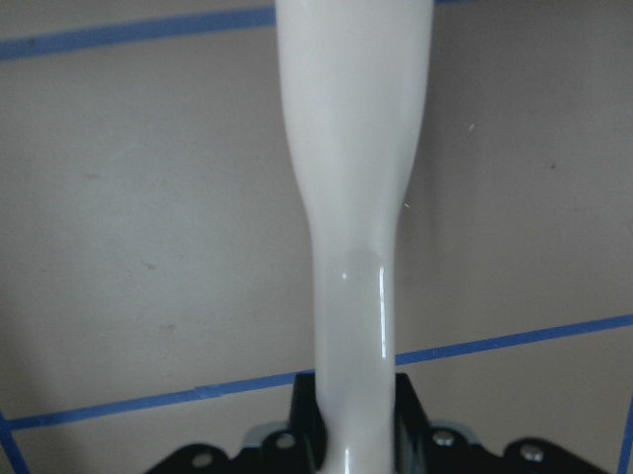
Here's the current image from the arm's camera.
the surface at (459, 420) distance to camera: 36.3 centimetres
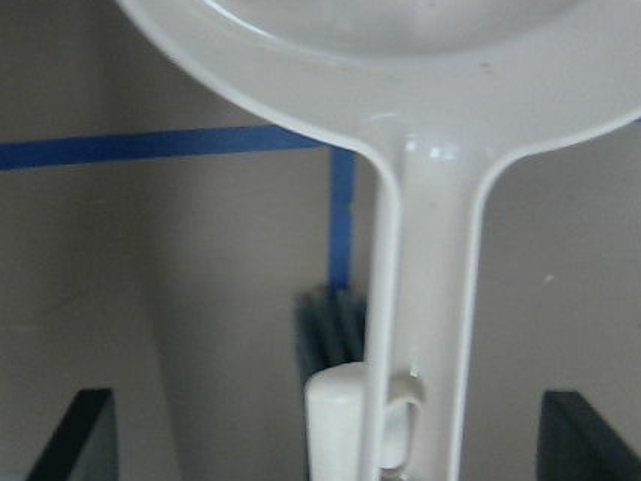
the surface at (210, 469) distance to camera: 31.0 centimetres
